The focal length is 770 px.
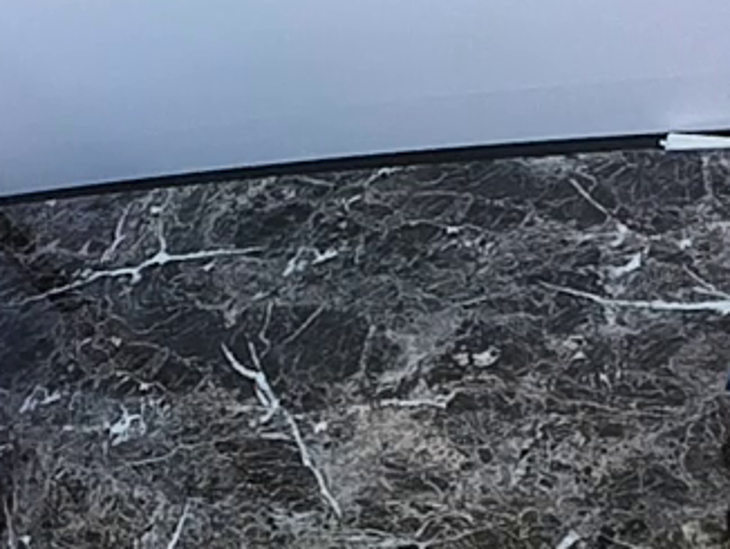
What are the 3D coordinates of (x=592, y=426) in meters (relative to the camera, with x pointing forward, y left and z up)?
(0.401, -0.124, -0.083)

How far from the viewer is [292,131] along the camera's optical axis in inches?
25.46

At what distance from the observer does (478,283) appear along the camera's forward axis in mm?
493

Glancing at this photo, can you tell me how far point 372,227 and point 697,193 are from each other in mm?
232

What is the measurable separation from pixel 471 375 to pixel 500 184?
155 millimetres

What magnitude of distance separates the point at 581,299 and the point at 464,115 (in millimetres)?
195

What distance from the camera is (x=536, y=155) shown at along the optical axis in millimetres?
546

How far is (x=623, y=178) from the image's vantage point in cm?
50.0

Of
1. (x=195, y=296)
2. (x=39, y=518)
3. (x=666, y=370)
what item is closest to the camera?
(x=666, y=370)

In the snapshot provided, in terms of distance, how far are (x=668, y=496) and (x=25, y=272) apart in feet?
2.00

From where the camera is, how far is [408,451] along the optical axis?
43.5 centimetres

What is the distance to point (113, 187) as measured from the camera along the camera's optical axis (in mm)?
751

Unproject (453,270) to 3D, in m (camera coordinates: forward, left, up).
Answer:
(0.508, -0.059, 0.003)

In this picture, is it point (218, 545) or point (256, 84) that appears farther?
point (256, 84)

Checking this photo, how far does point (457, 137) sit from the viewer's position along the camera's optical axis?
603 millimetres

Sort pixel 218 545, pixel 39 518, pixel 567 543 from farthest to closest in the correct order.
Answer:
pixel 39 518
pixel 218 545
pixel 567 543

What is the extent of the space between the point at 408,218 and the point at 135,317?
0.765ft

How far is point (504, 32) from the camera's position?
51.1cm

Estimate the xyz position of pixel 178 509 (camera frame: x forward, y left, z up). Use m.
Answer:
(0.467, 0.119, -0.151)

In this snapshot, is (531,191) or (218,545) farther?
(531,191)

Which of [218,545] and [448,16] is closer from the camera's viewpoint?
[218,545]

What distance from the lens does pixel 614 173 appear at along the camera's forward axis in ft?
1.66

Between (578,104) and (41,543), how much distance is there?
1.645ft
